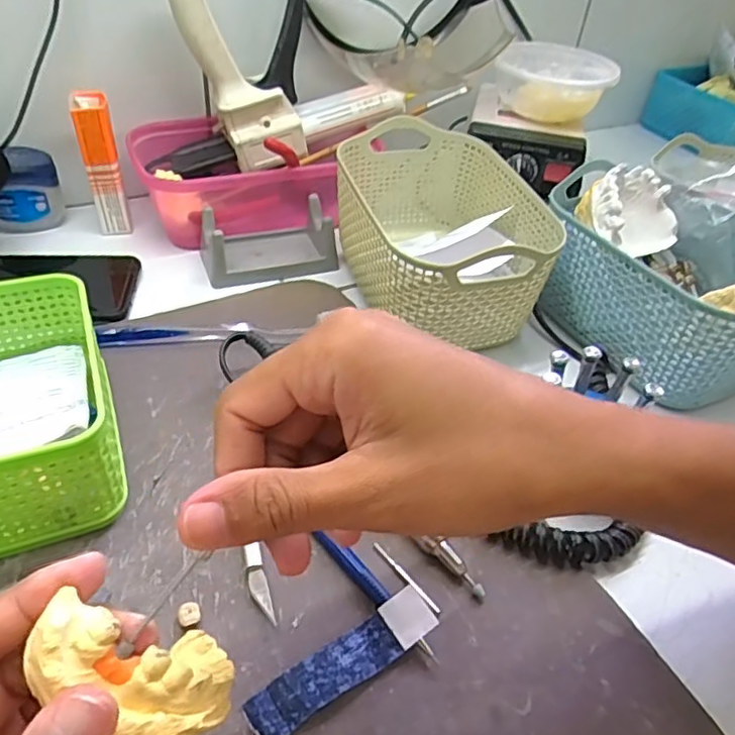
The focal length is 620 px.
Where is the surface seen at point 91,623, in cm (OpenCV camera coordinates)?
(-7.7, 7.1, 17.4)

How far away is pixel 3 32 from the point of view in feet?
1.464

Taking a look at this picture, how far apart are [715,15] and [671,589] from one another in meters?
0.799

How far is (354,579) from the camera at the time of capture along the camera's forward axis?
0.938ft

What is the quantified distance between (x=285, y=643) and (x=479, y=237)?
0.305m

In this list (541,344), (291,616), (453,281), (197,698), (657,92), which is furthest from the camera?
(657,92)

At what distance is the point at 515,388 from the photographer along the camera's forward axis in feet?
0.609

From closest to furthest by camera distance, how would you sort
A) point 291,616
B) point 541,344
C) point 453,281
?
point 291,616, point 453,281, point 541,344

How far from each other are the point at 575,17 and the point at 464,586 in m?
0.597

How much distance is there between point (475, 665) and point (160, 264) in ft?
1.148

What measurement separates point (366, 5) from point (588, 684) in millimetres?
508

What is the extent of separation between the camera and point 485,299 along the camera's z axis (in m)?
0.374

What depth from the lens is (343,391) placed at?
0.608 feet

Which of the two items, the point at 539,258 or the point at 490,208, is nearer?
the point at 539,258

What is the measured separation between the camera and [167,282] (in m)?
0.450

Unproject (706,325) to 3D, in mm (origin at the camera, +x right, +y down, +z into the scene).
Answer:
(184, -23, 339)

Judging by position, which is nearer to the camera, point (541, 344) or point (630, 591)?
point (630, 591)

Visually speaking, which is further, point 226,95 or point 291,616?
point 226,95

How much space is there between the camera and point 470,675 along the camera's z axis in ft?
0.855

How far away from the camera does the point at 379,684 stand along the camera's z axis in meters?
0.256

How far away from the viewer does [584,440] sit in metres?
0.185

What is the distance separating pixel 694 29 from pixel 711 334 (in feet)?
2.197

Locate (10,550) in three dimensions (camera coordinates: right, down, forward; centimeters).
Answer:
(-16.0, 8.2, 28.0)
